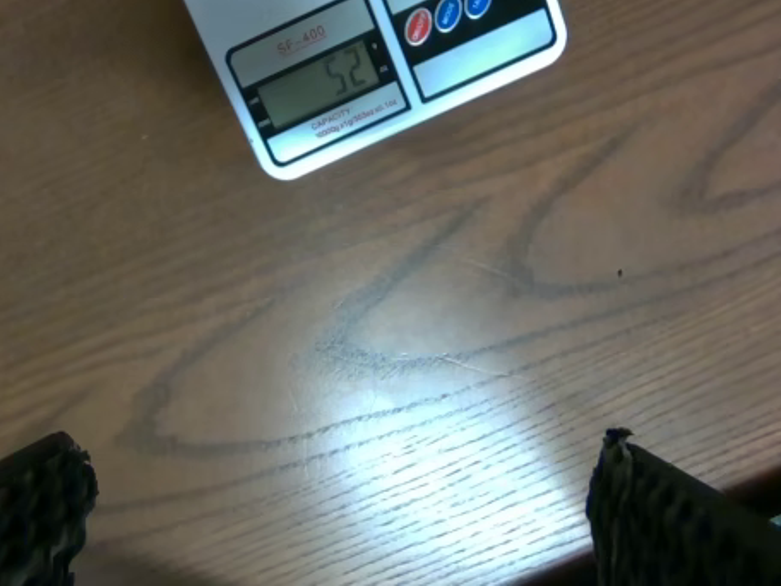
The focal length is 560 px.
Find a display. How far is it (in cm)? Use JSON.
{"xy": [336, 77], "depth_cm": 24.9}
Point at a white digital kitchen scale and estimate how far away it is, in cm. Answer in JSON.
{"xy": [351, 48], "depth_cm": 24.6}
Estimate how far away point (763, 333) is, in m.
0.285
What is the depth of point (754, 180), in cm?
27.4
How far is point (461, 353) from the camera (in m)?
0.285
